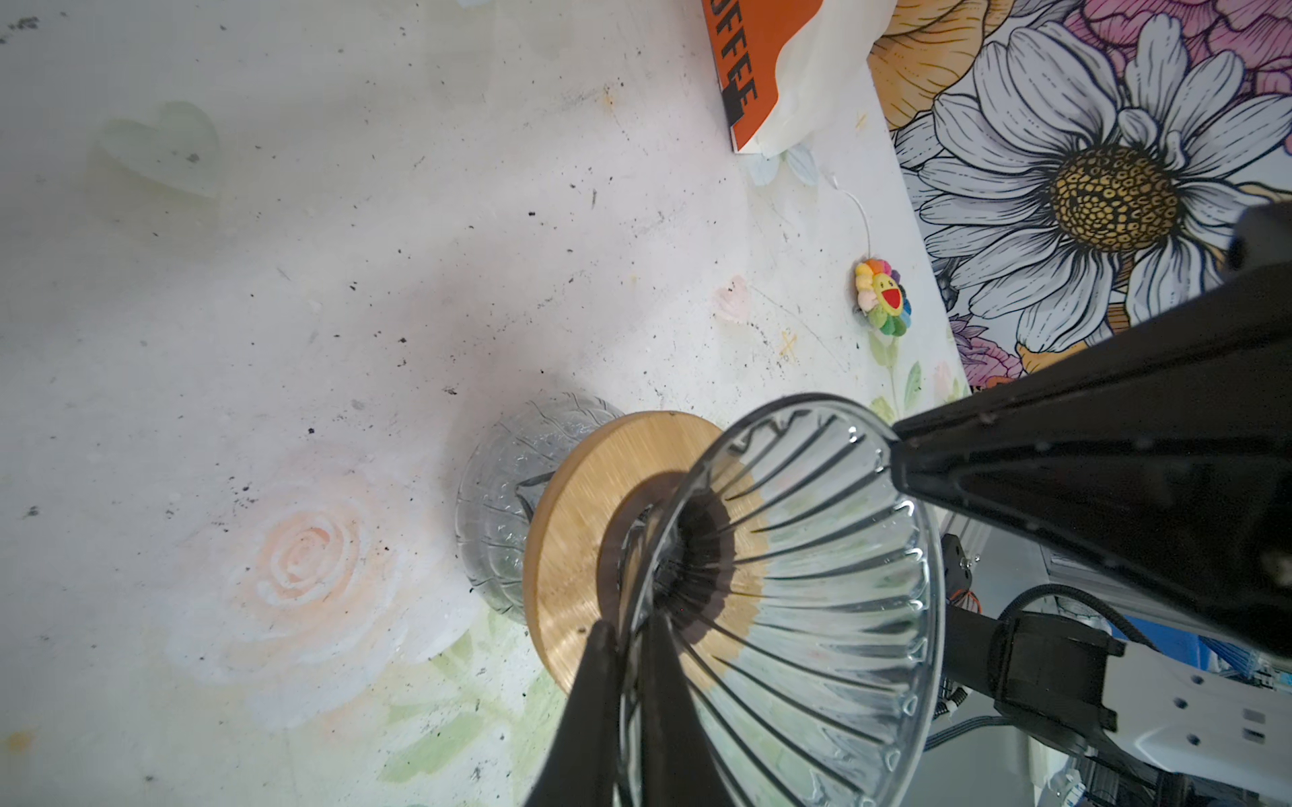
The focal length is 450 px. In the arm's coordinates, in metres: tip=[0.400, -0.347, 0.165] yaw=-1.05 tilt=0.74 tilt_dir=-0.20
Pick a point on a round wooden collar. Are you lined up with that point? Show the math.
Round wooden collar: at (569, 532)
Going straight down, the gripper lands at: (542, 580)
Error right in the image ≈ 0.008 m
Error up in the image ≈ 0.013 m
Image right, in the arm's axes = (cos(yaw), sin(yaw)) = (cos(-1.05), sin(-1.05)) = (0.498, -0.867)
Image up, in the arm's axes = (-sin(yaw), cos(yaw)) = (0.867, 0.498)
Move = error right * image right + error up * image up = 0.008 * (0.498, -0.867) + 0.013 * (0.867, 0.498) = (0.015, 0.000) m
Goal = tip + move = (0.400, -0.347) + (0.015, 0.000) = (0.415, -0.347) m
Length of the move = sqrt(0.015^2 + 0.000^2) = 0.015 m
Lined up (within 0.02 m)? 0.015 < 0.02, so yes
